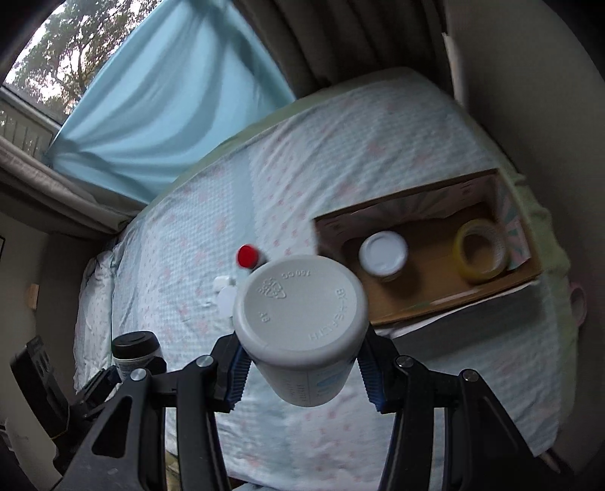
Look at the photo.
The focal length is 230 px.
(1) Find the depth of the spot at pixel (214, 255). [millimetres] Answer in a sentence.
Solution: The distance between the lens and the spot at pixel (214, 255) is 579 mm.
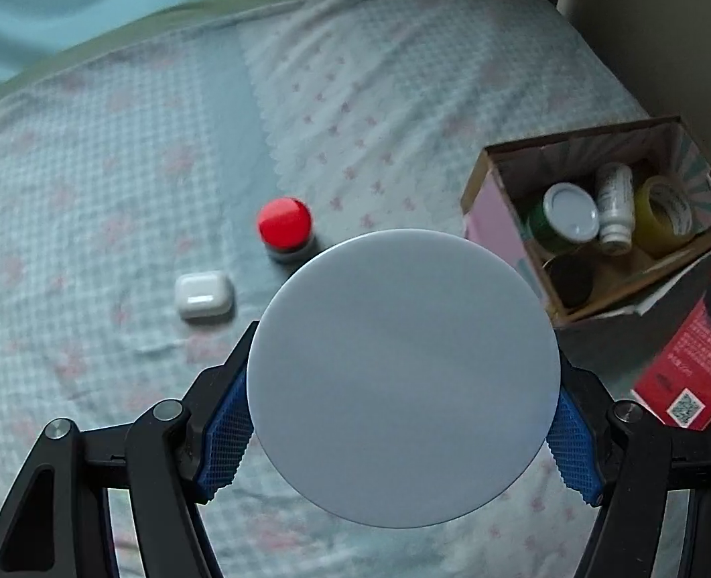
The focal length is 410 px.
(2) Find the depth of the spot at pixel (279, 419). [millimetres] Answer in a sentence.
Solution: The distance between the lens and the spot at pixel (279, 419) is 83 mm.
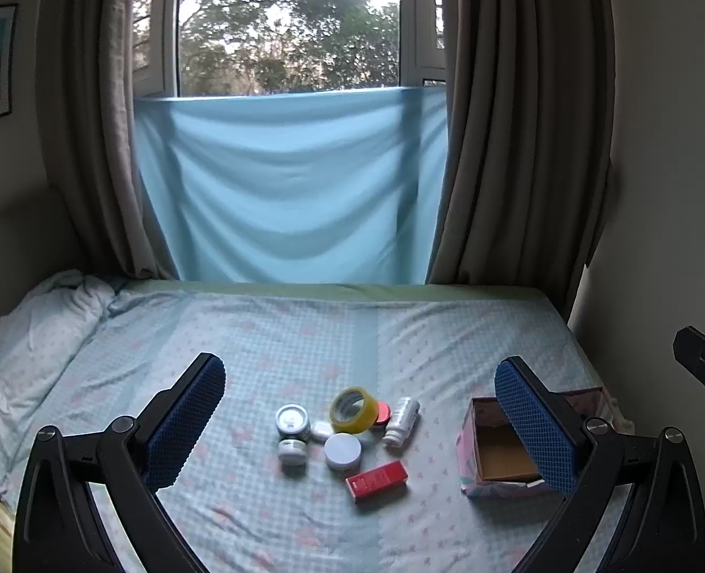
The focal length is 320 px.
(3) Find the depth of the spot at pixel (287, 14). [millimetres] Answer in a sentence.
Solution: The distance between the lens and the spot at pixel (287, 14) is 808 mm.
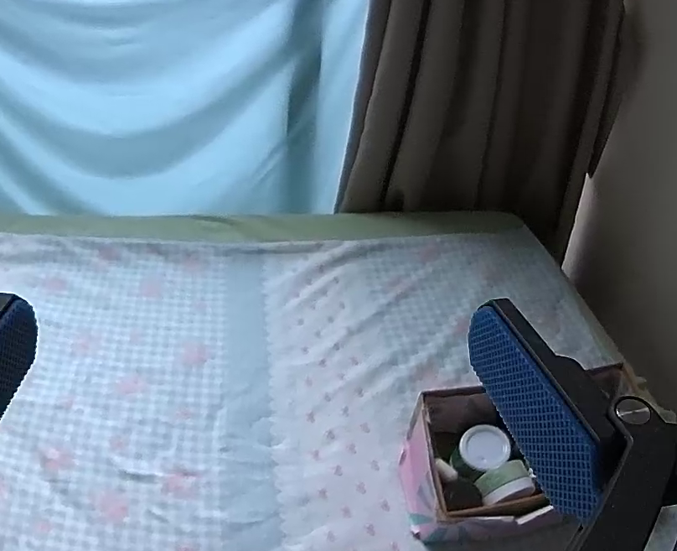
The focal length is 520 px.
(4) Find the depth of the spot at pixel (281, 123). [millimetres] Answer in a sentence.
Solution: The distance between the lens and the spot at pixel (281, 123) is 1170 mm.
